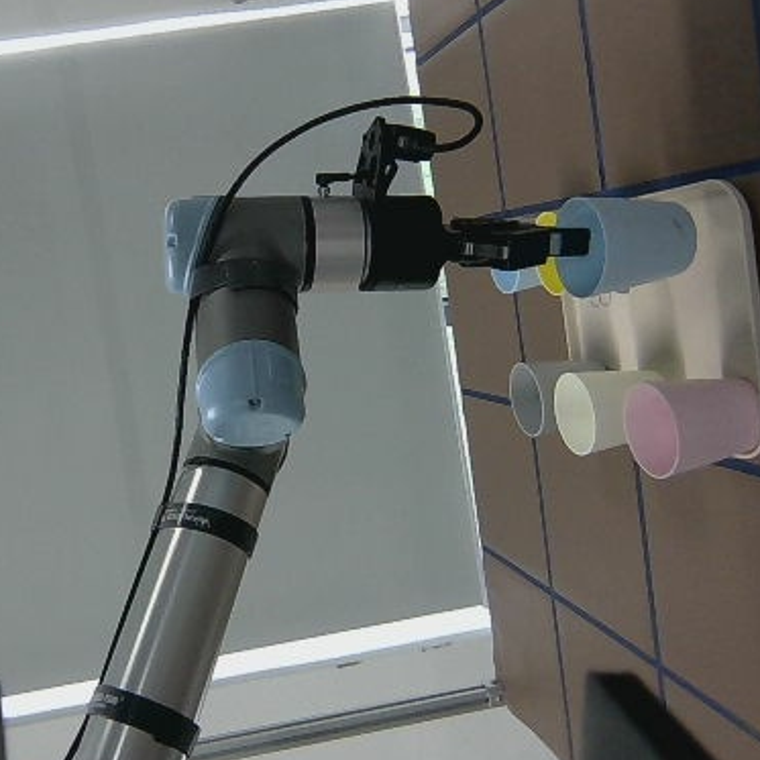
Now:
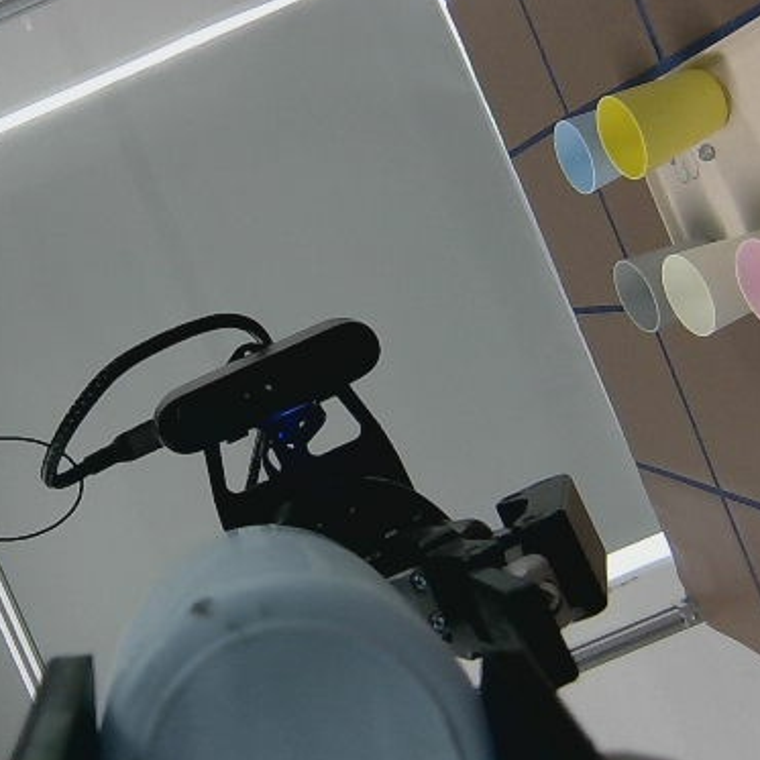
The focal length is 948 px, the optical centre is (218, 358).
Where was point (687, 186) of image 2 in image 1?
[596, 310]
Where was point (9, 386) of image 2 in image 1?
out of view
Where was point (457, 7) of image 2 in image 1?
[427, 76]
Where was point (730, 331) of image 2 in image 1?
[602, 455]
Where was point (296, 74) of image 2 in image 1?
[255, 88]
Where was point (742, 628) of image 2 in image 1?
[539, 720]
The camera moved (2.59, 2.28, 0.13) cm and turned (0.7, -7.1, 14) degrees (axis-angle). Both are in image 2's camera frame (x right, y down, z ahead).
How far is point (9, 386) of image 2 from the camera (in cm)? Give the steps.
Same point in image 1: out of view, so can't triangulate
Estimated depth ≈ 246.5 cm
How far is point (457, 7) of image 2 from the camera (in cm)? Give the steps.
Same point in image 1: (427, 76)
Lens distortion: small
Corrected for the turn = (427, 76) rotated by (-0.7, 7.1, -14) degrees = (476, 22)
Parallax in x = 476 - 457 = 19 px
Pixels from centre = 476 - 218 = 258 px
Depth = (focal length × move right - pixels from centre × move ahead) / parallax = (948 × 2.59 - 258 × 0.13) / 19 = (2455.32 - 33.54) / 19 = 2421.78 / 19 = 127.5 cm
